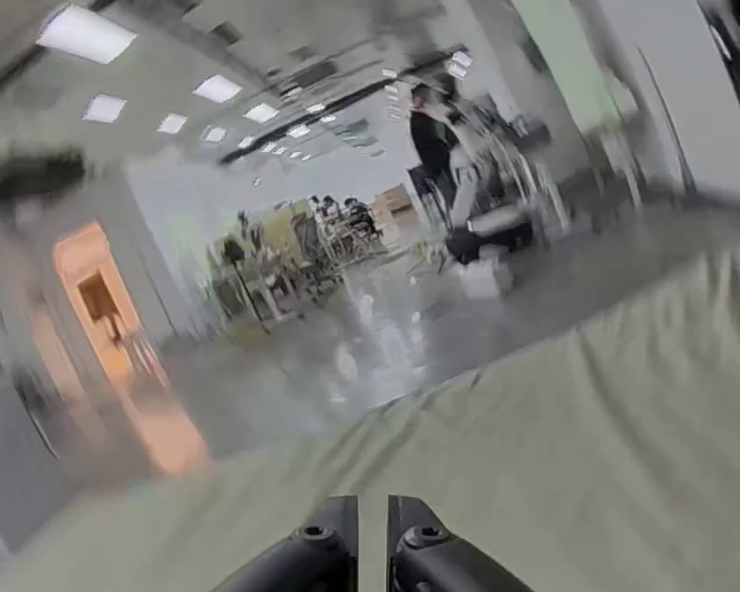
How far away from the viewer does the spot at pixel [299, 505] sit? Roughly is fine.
71 centimeters.
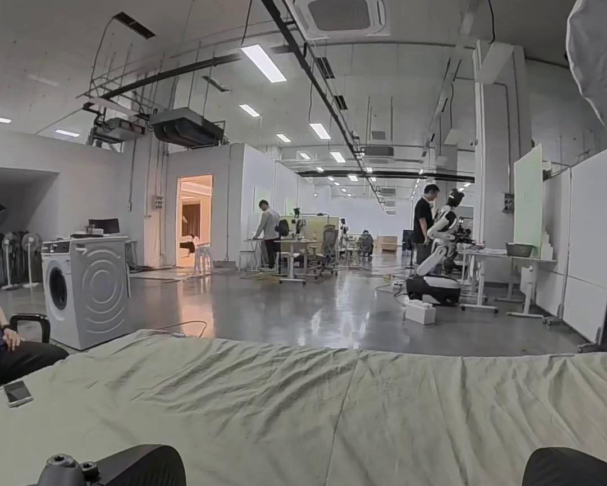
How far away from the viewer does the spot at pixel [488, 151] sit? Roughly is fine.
520 centimeters.
